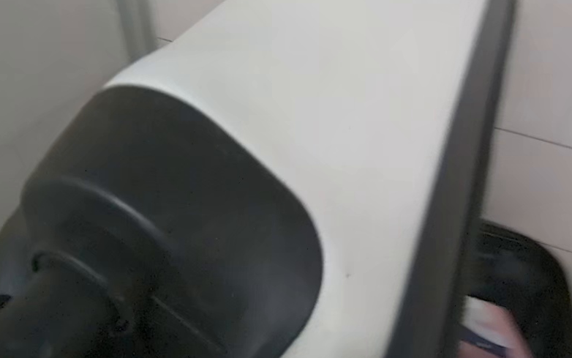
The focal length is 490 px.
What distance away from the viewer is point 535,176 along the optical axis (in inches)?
20.37

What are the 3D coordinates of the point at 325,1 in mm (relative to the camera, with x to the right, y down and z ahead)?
(15, -61, 181)

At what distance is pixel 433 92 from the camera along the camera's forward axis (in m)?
0.180

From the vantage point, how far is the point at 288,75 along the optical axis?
0.149 meters

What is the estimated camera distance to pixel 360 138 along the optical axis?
14.9 centimetres

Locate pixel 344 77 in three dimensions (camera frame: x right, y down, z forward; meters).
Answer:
(0.020, -0.030, 0.158)

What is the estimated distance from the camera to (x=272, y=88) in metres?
0.144

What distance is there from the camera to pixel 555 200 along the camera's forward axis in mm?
520

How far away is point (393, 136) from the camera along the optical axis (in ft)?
0.513

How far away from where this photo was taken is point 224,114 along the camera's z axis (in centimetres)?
13.7

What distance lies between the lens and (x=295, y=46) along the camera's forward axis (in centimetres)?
15.8
